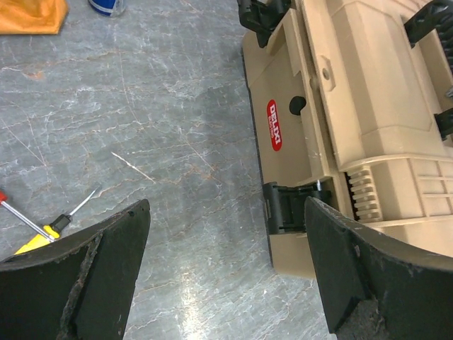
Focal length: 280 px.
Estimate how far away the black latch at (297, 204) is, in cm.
28.6
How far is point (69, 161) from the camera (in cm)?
33.8
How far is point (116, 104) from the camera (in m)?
0.383
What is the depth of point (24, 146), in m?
0.322
